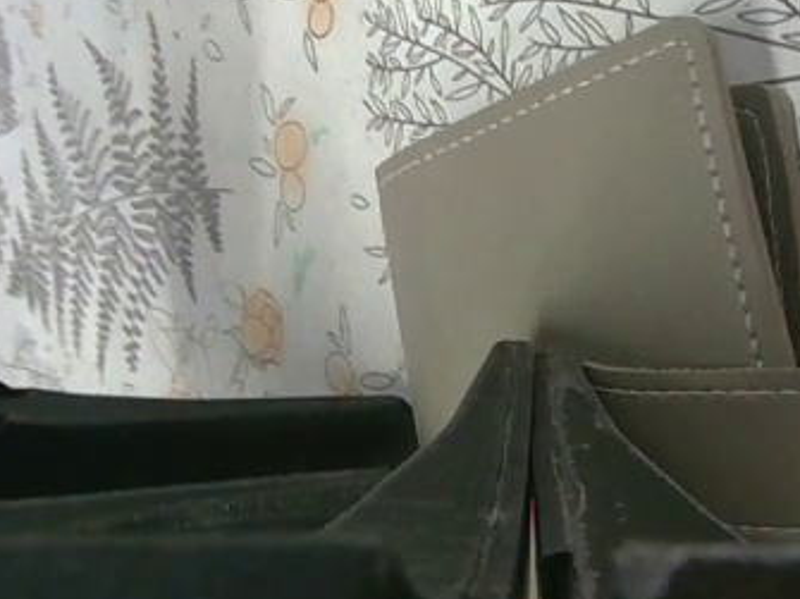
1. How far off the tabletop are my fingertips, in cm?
1.8 cm
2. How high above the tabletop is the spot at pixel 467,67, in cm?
0.0 cm
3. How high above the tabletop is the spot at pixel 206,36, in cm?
0.0 cm
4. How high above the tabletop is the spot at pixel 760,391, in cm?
1.7 cm
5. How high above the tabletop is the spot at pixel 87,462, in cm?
5.1 cm
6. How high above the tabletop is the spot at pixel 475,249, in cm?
1.7 cm
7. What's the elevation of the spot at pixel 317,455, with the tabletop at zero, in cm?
1.9 cm
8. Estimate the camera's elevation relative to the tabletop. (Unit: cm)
12.3 cm
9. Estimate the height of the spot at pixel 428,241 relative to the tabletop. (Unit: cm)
1.6 cm
